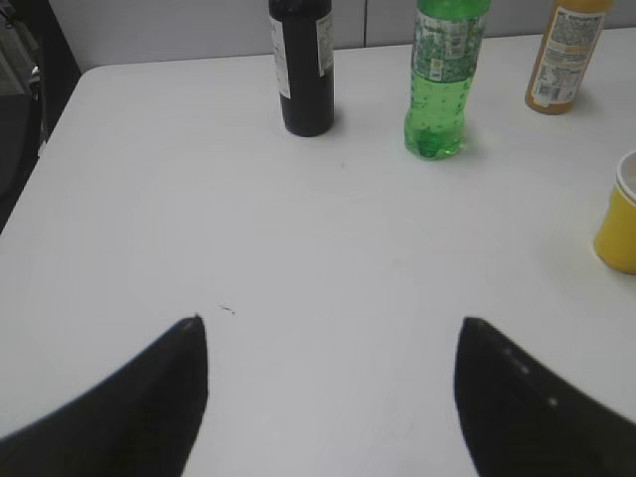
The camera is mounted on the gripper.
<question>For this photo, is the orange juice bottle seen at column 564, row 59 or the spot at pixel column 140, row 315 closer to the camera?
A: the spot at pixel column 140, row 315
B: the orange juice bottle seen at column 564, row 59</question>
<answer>A: the spot at pixel column 140, row 315</answer>
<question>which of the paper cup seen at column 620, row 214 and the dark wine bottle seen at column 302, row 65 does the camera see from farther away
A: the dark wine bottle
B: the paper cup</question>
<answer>A: the dark wine bottle</answer>
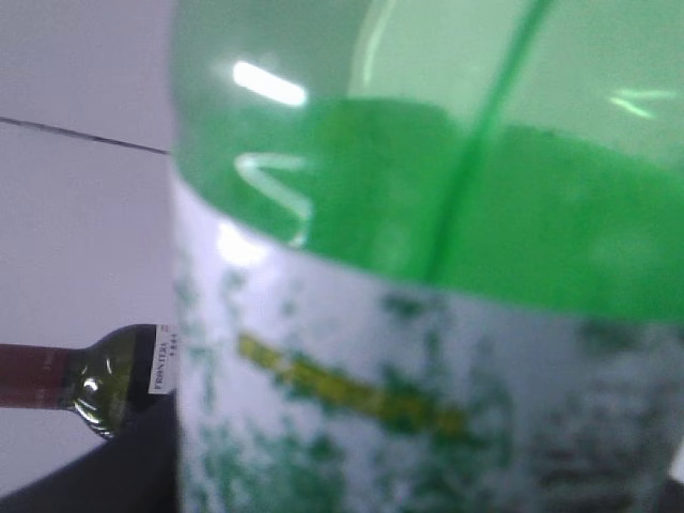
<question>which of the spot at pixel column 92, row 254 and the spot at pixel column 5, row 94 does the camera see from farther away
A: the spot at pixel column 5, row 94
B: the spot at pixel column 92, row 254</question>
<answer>B: the spot at pixel column 92, row 254</answer>
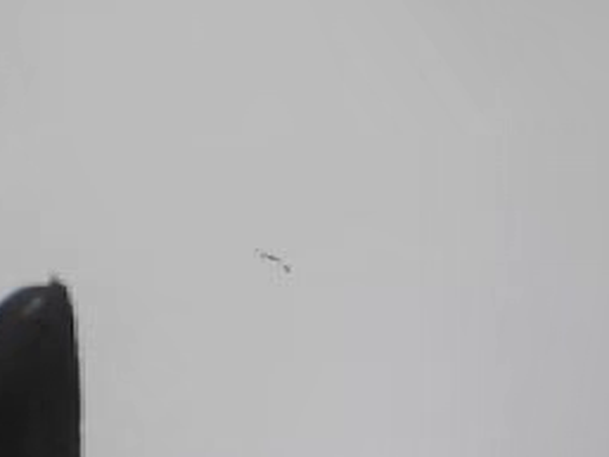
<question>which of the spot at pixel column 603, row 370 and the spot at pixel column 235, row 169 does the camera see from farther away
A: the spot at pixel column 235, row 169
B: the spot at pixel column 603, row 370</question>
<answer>A: the spot at pixel column 235, row 169</answer>
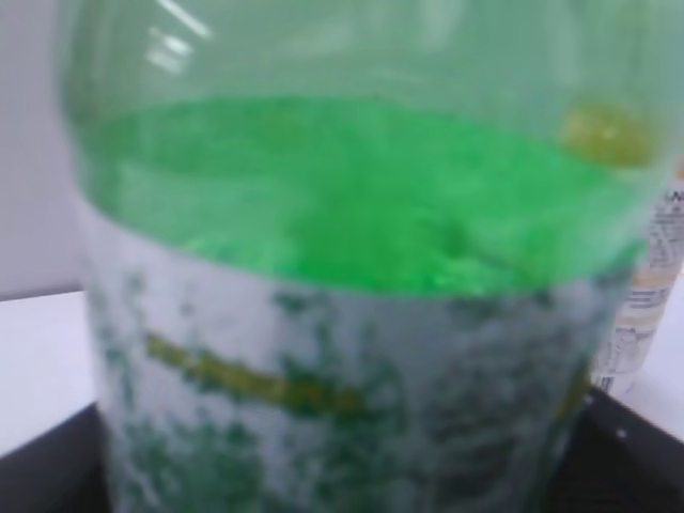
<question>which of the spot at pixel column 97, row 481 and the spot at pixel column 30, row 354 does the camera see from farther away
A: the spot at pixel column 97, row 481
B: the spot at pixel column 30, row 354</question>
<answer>B: the spot at pixel column 30, row 354</answer>
